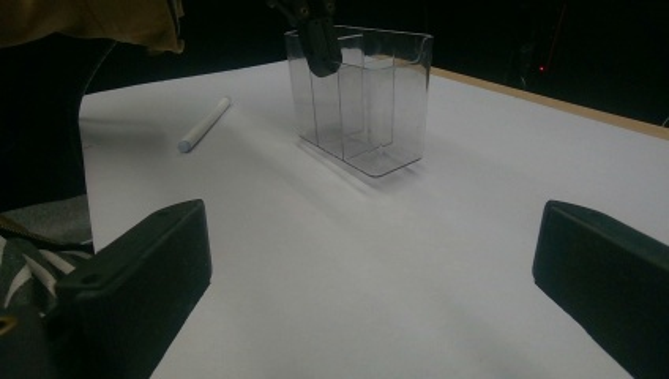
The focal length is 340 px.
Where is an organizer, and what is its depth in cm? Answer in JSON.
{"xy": [371, 101], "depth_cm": 24.8}
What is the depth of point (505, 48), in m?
1.562
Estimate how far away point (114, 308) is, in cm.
5.5
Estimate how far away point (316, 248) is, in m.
0.232
